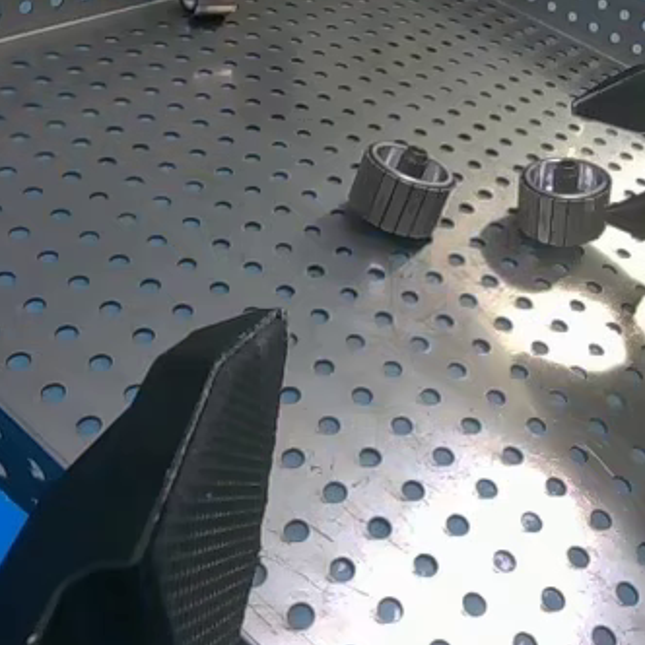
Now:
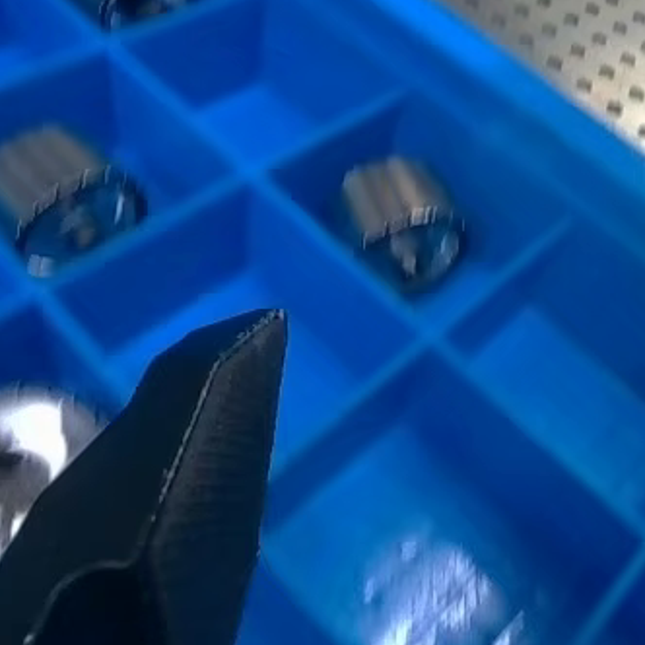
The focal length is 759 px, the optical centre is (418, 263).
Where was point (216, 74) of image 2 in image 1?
out of view
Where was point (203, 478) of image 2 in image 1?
on the gripper
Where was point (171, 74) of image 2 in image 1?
out of view
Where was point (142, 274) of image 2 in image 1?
out of view
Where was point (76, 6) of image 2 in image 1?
out of view
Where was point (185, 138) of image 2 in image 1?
out of view
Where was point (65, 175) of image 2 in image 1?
out of view
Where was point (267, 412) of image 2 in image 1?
on the gripper
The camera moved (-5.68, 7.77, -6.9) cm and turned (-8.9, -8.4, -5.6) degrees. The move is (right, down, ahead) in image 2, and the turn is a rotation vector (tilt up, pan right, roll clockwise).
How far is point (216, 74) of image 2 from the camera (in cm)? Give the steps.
Match in image 1: out of view, so can't triangulate
Estimated depth ≈ 21.9 cm
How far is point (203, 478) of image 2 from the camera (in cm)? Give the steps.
Match in image 1: it moves with the camera, so can't triangulate
Estimated depth ≈ 6.9 cm
